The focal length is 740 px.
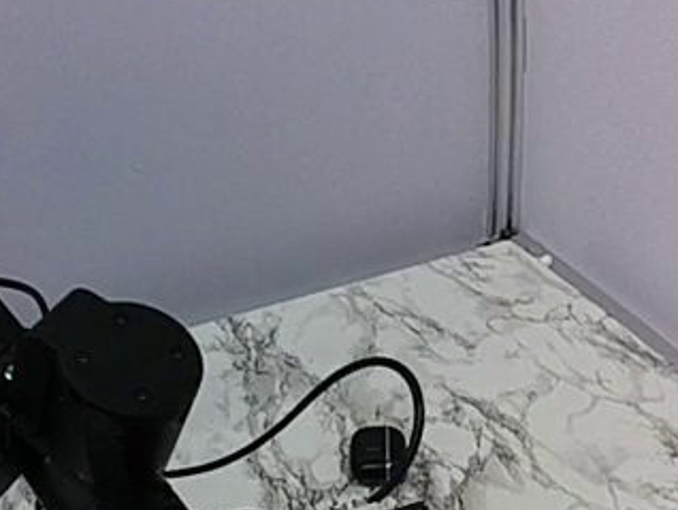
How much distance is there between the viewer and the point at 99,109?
0.68m

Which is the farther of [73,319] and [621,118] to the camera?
[621,118]

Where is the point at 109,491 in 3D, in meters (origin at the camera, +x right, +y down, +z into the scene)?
(-0.093, 0.097, 0.280)

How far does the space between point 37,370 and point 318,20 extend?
22.06 inches

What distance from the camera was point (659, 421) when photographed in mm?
585

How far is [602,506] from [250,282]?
1.539 ft

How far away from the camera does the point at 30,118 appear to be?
654mm

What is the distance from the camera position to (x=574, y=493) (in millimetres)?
523

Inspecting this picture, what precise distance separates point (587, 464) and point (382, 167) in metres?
0.42

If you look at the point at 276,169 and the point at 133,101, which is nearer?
the point at 133,101

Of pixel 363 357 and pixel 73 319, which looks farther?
pixel 363 357

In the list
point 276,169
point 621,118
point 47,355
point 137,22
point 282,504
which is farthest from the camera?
point 276,169

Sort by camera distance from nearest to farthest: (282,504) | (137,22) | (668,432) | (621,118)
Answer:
1. (282,504)
2. (668,432)
3. (137,22)
4. (621,118)

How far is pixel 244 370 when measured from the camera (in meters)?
0.68

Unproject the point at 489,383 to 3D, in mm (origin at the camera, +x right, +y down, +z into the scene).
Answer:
(136, 112, 645)

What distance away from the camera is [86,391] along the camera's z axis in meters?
0.25

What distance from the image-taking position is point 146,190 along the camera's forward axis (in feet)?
2.42

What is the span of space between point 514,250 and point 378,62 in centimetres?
26.7

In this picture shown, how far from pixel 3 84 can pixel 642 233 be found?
0.64 m

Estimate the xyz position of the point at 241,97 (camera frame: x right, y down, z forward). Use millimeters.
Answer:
(-97, -162, 740)

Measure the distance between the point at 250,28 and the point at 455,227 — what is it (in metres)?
0.37

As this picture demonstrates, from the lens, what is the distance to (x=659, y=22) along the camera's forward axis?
2.042ft

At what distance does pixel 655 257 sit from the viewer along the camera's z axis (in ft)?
2.31
